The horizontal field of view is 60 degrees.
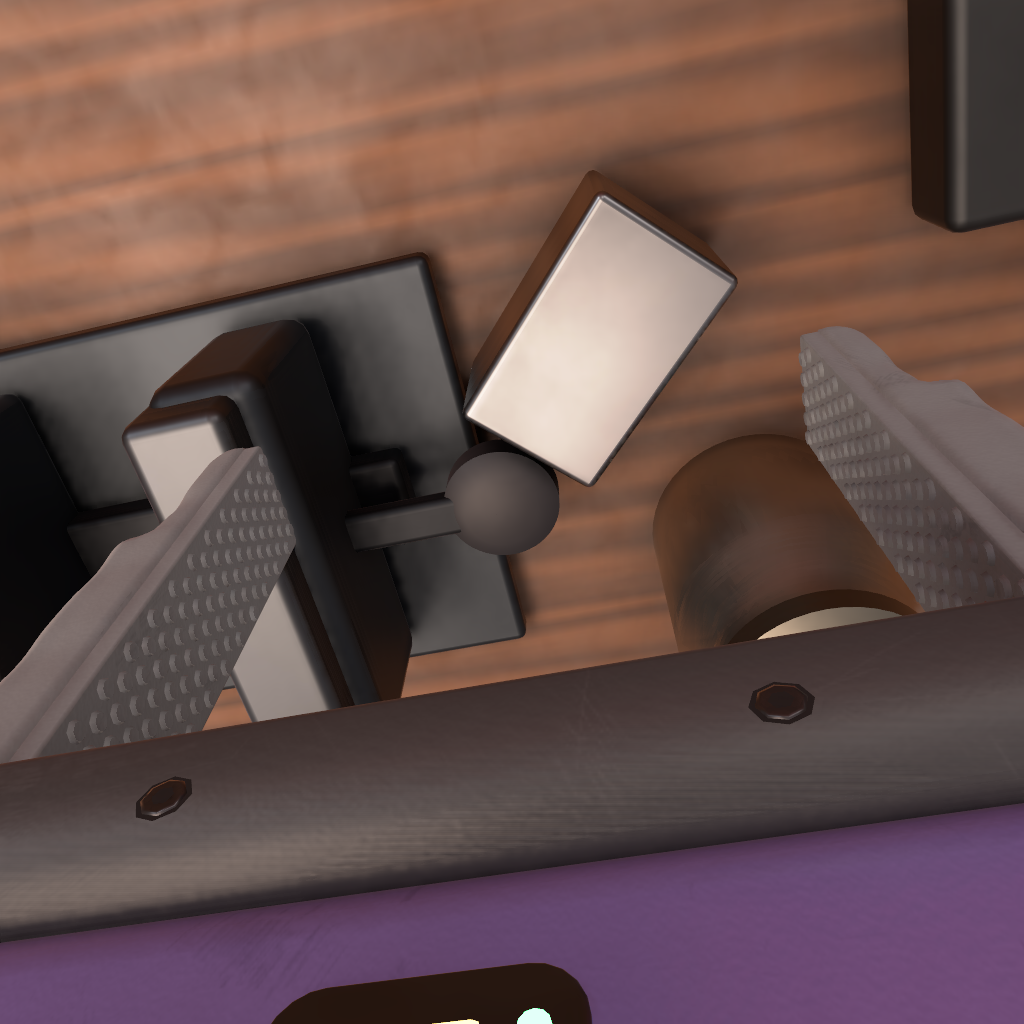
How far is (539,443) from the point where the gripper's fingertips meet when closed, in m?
0.133

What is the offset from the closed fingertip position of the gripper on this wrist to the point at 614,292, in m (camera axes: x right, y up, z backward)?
(0.030, 0.058, -0.107)

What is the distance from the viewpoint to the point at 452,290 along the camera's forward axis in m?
0.353

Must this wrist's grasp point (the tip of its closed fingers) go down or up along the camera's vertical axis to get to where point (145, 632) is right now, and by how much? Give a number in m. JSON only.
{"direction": "down", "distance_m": 0.032}

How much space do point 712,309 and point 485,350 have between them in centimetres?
9.1

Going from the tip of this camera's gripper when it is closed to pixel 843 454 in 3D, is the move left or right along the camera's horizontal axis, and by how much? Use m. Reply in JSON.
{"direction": "right", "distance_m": 0.053}

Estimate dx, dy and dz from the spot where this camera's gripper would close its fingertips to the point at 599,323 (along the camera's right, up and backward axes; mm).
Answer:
(25, 49, -112)

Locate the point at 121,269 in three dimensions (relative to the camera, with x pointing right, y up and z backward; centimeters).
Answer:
(-15.5, 9.6, -35.3)

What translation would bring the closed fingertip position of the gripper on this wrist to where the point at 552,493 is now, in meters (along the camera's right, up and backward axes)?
(0.011, -0.007, -0.149)

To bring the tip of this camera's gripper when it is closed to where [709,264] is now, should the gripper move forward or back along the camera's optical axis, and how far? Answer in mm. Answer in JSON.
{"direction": "forward", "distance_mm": 103}

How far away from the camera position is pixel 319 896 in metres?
0.063

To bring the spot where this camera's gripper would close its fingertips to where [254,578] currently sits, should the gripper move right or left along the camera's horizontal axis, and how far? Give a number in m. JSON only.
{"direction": "left", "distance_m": 0.054}

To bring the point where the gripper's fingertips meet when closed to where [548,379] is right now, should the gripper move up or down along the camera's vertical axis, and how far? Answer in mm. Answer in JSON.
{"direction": "up", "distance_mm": 32}

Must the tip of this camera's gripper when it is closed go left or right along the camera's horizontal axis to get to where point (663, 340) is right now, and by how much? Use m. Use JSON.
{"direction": "right", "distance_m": 0.047}

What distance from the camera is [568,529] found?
0.401 meters

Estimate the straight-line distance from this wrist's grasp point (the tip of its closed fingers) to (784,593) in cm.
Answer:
14.2

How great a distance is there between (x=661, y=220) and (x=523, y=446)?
0.091 metres

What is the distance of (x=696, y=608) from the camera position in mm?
317

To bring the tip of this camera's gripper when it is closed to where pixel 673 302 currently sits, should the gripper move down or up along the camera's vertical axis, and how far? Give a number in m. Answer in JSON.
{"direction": "up", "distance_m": 0.055}

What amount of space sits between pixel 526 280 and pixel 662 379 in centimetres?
6.8
